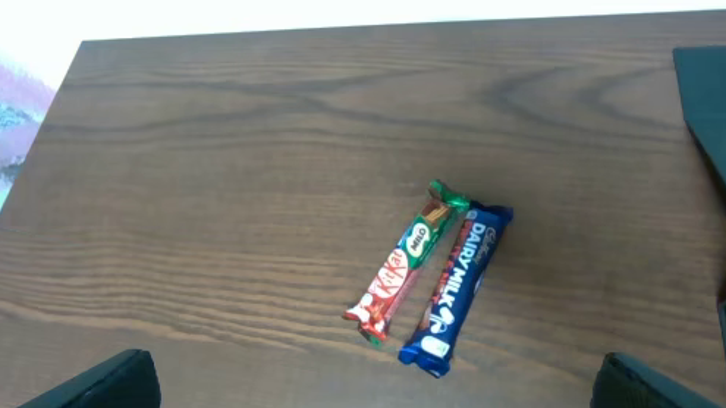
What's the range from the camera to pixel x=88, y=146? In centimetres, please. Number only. 54
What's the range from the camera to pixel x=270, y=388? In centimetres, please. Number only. 38
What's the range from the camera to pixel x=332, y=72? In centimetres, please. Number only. 51
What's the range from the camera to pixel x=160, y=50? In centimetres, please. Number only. 58
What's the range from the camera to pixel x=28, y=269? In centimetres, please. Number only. 48
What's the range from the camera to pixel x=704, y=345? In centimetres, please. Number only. 33
